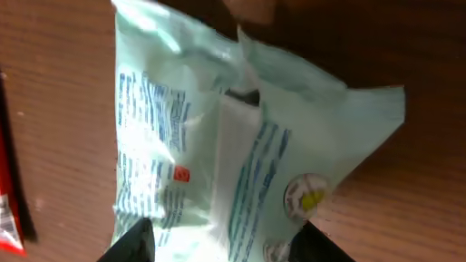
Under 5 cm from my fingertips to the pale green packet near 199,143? Yes
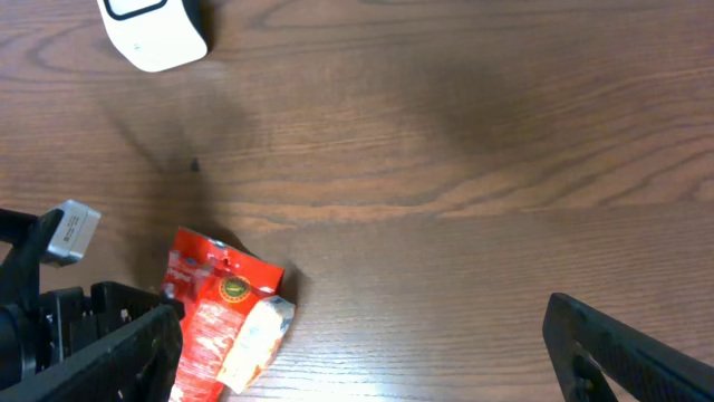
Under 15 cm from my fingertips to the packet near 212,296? No
